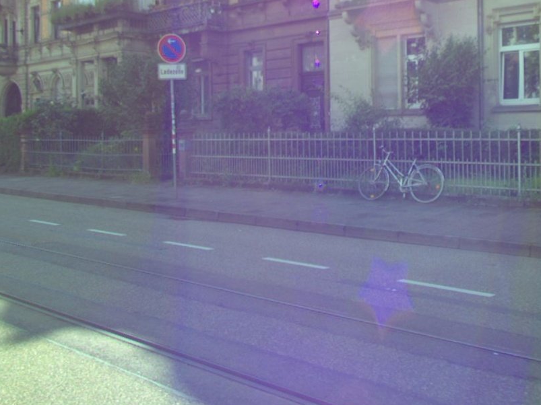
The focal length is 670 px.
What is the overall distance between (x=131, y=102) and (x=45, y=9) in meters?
18.8

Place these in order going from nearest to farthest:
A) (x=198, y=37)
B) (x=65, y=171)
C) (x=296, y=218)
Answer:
1. (x=296, y=218)
2. (x=65, y=171)
3. (x=198, y=37)

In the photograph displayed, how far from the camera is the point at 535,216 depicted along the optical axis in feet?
34.8

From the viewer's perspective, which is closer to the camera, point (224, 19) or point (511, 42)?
point (511, 42)

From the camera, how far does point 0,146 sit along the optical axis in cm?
2476

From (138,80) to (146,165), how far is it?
297cm

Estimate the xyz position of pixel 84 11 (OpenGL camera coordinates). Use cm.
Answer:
(-744, 743, -2676)

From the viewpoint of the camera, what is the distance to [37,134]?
936 inches

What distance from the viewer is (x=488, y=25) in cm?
1744

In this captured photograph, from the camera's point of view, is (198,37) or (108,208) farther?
(198,37)

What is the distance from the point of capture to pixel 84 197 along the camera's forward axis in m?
16.8

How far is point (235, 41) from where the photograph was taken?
24.6 m

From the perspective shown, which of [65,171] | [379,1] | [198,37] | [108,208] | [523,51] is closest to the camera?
[108,208]

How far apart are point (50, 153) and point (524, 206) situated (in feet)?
59.0

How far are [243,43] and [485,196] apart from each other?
1455 centimetres

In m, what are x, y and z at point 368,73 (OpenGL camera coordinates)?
(3.04, 3.85, -20.28)

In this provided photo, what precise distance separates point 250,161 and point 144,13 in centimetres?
1372

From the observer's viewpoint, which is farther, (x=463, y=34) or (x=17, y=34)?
(x=17, y=34)

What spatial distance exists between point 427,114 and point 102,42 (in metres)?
15.0

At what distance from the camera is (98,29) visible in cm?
2752

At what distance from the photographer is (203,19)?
24.3 meters

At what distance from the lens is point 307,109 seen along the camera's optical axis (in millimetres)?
18696

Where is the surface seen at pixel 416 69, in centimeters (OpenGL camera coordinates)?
(401, 353, -1796)
